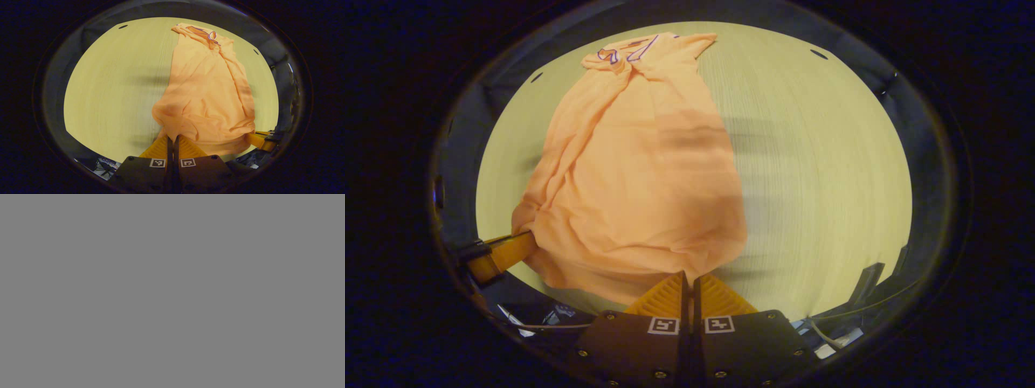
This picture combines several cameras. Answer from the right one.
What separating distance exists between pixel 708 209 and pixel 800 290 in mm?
151

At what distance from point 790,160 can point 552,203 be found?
0.28 m

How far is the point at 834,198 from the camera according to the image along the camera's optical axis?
144 mm

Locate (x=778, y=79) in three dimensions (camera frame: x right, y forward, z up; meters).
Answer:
(0.127, 0.167, 0.196)

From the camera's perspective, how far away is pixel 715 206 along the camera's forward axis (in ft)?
0.48

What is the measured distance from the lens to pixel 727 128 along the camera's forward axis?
6.38 inches

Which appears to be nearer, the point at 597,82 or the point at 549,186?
the point at 549,186

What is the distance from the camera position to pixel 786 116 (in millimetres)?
159

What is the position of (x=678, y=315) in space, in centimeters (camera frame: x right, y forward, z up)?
(-0.7, 7.6, -7.4)

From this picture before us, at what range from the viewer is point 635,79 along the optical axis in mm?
174

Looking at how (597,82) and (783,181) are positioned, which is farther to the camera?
(597,82)

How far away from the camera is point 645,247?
5.78 inches

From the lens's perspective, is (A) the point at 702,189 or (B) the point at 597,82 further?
(B) the point at 597,82

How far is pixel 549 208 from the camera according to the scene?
0.521 ft

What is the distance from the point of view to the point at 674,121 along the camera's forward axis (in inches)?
6.29

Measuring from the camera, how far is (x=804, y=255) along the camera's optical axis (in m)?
0.14

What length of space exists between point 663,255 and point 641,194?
6.5cm

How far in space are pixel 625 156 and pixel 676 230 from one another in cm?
9.6

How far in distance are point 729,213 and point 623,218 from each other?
9.8cm

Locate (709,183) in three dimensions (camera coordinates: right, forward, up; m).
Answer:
(0.016, 0.151, 0.015)

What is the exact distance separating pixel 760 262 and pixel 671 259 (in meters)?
0.08
